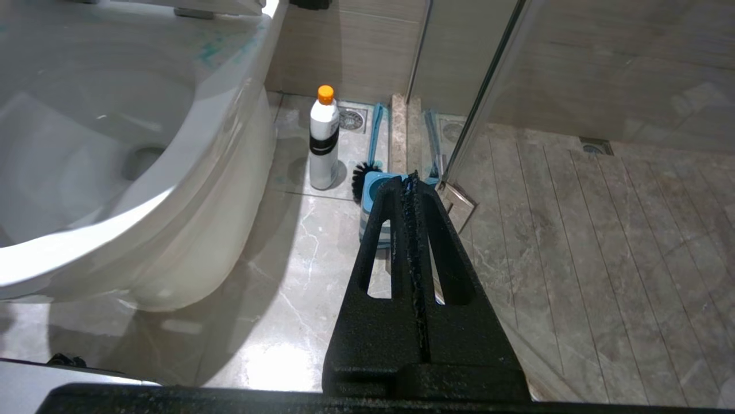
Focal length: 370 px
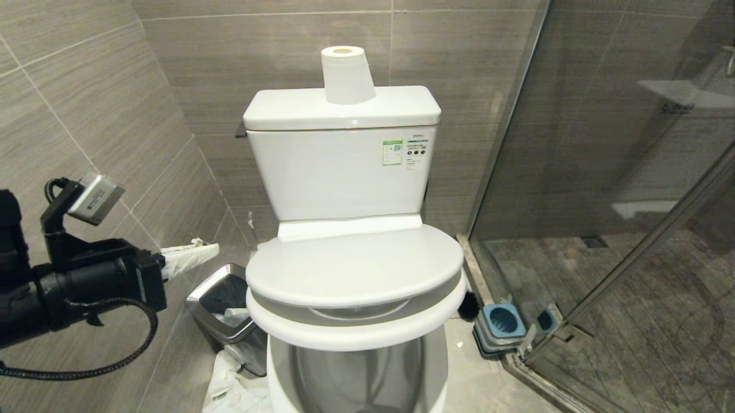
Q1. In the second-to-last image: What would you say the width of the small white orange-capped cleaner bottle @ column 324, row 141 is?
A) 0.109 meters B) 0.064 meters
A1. B

